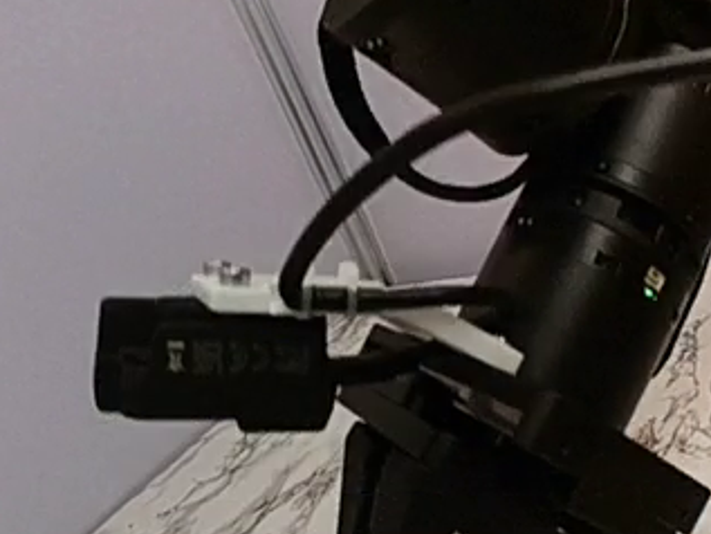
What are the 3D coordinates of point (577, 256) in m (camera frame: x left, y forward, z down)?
(-0.055, 0.184, -0.003)

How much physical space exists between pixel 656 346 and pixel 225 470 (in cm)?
58.7

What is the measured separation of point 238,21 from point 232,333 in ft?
2.866

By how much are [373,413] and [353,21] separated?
99 millimetres

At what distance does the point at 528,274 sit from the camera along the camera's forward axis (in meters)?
0.190

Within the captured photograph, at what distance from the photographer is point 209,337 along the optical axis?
0.504 feet

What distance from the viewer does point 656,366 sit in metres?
0.191

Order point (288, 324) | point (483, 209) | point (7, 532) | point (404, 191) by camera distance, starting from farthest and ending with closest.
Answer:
point (404, 191)
point (483, 209)
point (7, 532)
point (288, 324)

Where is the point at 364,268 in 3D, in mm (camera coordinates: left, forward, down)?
(-12, 1047, 2)

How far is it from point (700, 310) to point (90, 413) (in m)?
0.587

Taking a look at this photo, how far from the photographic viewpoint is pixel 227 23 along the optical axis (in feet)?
3.070

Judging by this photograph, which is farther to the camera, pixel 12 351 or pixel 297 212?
pixel 297 212

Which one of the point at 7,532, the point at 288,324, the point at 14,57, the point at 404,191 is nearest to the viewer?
the point at 288,324

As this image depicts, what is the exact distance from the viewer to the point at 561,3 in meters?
0.166

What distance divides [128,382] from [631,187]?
12.9 cm

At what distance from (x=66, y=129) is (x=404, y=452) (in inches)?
26.39

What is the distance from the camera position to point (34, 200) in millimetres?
705

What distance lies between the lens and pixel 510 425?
0.161m

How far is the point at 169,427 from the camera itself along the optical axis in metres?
0.786

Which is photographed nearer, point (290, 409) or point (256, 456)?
point (290, 409)

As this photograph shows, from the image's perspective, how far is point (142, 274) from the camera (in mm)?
789

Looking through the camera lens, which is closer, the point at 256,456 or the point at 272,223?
the point at 256,456

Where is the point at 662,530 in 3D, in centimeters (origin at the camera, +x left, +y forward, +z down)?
(-7.5, 16.5, 6.1)
